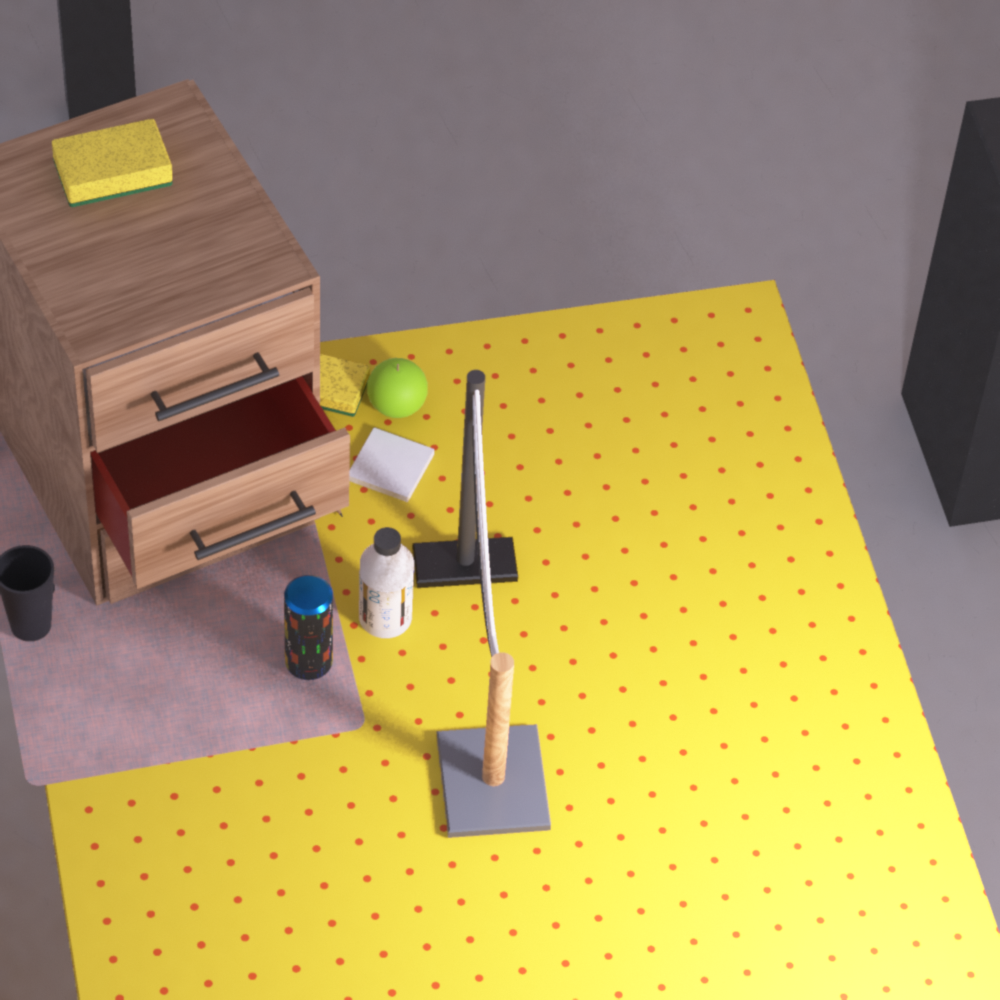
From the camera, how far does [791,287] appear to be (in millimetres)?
5263

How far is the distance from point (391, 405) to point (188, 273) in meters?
0.460

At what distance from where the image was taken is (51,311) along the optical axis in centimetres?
341.8

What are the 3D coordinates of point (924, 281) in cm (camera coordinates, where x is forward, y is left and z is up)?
(528.2, -67.5, 34.8)

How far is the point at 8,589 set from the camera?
11.788ft

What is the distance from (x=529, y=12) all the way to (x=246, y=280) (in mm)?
2253

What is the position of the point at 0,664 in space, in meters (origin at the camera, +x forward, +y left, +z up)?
(4.770, 0.718, -0.236)

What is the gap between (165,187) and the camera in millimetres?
3527

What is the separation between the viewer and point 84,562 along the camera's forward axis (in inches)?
145.19

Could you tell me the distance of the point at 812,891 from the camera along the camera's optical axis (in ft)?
11.594

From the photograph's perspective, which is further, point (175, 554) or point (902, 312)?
point (902, 312)

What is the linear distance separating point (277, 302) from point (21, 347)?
31.3cm

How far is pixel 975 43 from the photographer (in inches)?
220.72

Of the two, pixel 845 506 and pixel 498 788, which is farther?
pixel 845 506

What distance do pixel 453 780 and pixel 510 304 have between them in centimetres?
174.7

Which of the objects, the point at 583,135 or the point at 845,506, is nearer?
the point at 845,506

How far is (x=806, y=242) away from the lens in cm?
532.1
